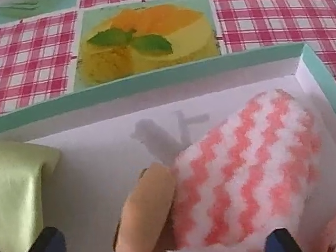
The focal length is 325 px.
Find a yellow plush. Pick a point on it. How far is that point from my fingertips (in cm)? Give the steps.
Where the fingertips would meet: pixel (165, 233), depth ≈ 12.9 cm
Yellow plush: pixel (145, 215), depth ≈ 13.1 cm
Forward = object depth − fingertip depth = 13.1 − 12.9 = 0.2 cm
Right of the fingertips ≈ -0.8 cm
Down from the fingertips ≈ -0.7 cm
Total distance = √(forward² + right² + down²) = √(0.2² + (-0.8)² + (-0.7)²) = 1.1 cm
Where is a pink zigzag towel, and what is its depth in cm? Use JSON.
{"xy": [241, 178], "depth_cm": 14.8}
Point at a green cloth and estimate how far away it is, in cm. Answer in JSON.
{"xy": [8, 183], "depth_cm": 14.4}
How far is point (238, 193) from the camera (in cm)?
14.4
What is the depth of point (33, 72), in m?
0.25
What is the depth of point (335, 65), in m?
0.22
